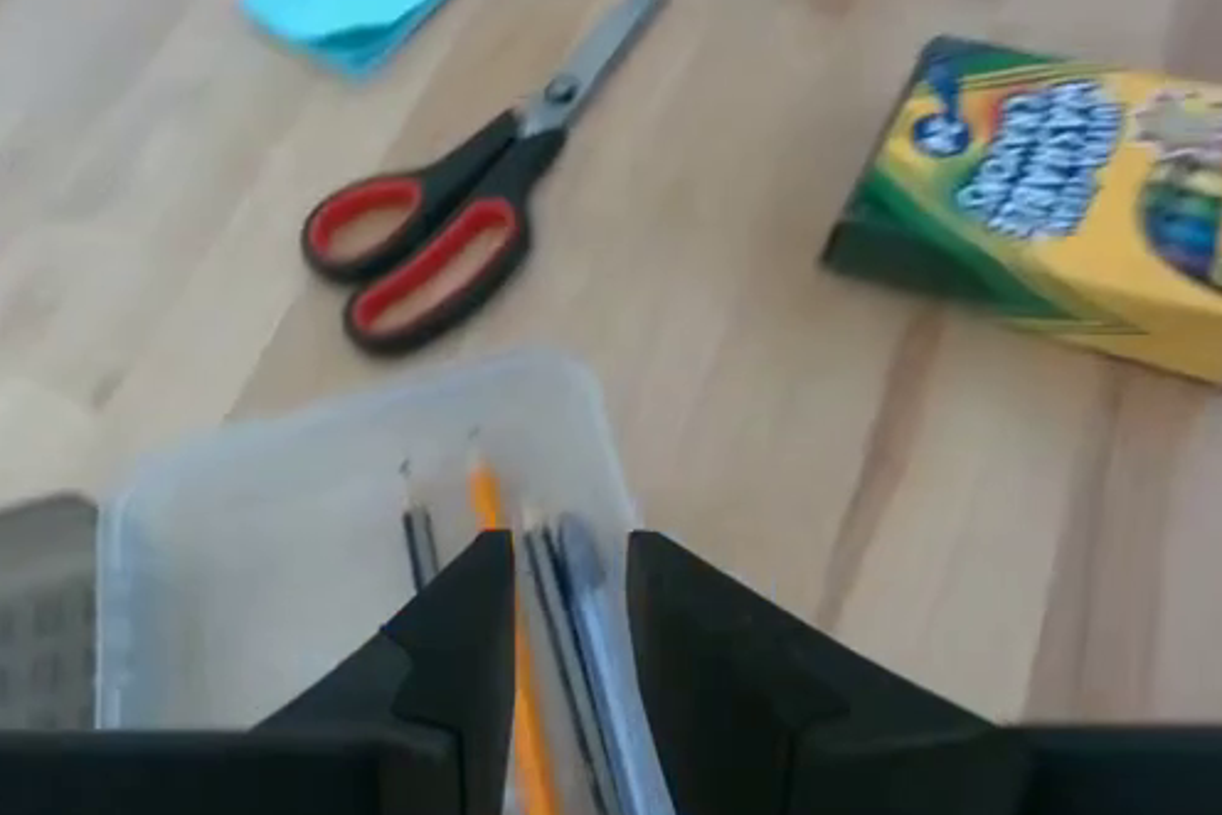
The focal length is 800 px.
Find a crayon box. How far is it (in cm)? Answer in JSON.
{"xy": [1068, 203], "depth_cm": 20.0}
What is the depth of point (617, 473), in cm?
22.2
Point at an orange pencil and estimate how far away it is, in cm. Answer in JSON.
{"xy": [535, 776], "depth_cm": 18.2}
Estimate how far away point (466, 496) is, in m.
0.227
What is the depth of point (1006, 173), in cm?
20.8
